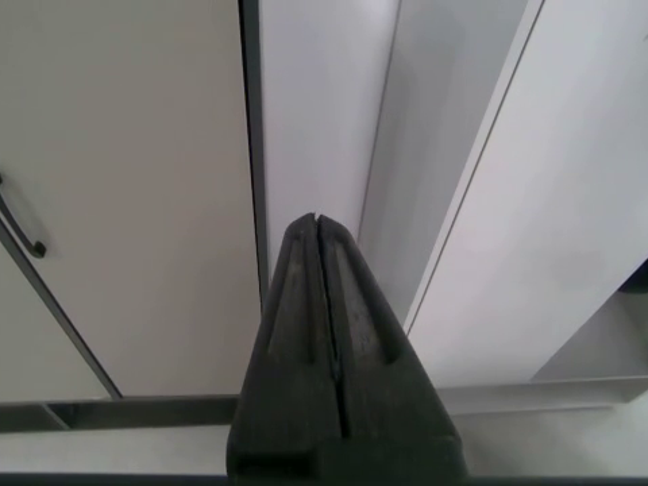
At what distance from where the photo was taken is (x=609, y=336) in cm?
91.1

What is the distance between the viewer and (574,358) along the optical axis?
0.876 m

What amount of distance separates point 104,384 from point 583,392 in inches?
36.88

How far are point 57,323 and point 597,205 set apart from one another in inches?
24.91

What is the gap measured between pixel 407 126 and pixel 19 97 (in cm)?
42.4

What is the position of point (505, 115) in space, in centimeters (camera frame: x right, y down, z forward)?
(14.2, -10.1, 36.7)

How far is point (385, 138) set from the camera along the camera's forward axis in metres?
0.678

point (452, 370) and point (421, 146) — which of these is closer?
point (421, 146)

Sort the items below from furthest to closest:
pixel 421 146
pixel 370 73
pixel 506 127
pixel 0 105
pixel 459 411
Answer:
pixel 459 411, pixel 370 73, pixel 421 146, pixel 506 127, pixel 0 105

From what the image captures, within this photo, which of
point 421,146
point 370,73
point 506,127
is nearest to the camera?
point 506,127

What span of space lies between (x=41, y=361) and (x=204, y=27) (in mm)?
559

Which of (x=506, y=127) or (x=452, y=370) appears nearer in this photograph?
(x=506, y=127)

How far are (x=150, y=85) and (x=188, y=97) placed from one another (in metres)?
0.028

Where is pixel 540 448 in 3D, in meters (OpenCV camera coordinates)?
(0.426, 0.408, 0.912)

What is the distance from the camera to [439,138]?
0.468 meters

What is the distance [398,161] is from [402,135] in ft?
0.125

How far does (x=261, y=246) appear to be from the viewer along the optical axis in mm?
463

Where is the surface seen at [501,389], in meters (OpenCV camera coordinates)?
(0.359, 0.299, 0.936)

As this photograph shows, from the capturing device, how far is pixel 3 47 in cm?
28.1

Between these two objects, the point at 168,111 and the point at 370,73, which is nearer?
the point at 168,111

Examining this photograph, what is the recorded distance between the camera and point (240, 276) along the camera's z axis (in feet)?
1.611

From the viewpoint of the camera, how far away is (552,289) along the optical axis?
1.939ft

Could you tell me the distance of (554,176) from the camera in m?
0.429
